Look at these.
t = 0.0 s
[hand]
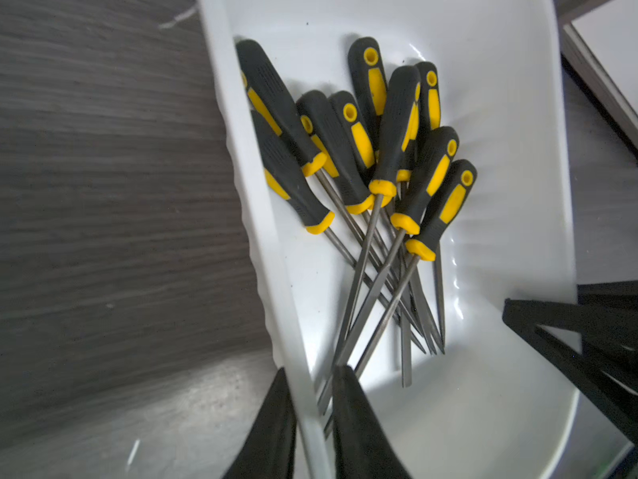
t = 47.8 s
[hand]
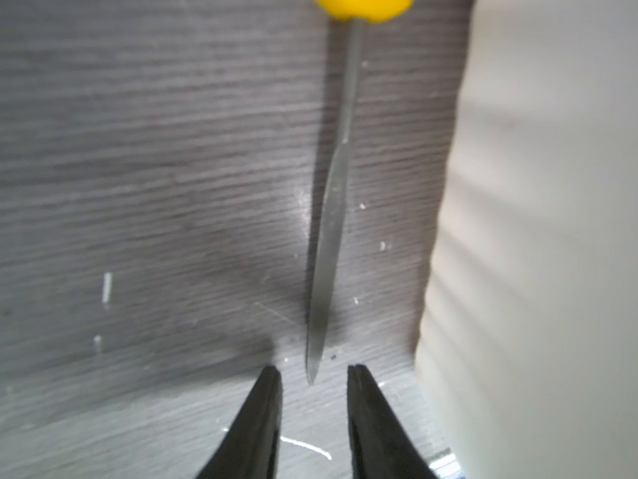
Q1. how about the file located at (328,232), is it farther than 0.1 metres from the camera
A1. Nope

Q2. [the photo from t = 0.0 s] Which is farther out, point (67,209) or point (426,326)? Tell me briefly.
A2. Point (426,326) is more distant.

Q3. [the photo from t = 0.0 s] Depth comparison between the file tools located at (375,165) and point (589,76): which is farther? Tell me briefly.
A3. That would be point (589,76).

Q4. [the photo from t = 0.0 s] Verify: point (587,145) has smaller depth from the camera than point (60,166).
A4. Nope

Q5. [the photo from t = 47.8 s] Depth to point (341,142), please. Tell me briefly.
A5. Roughly 0.065 metres from the viewpoint.

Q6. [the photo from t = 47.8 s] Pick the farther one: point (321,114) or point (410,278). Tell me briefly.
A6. Point (410,278) is further away.

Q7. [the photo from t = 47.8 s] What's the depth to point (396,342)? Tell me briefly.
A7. About 0.119 metres from the camera.

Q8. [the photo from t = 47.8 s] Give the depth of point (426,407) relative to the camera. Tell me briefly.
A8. That's 0.163 metres.

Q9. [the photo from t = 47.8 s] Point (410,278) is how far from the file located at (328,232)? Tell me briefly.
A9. ~0.042 metres

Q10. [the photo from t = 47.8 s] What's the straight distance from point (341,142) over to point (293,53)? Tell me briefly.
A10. Estimated: 0.021 metres.

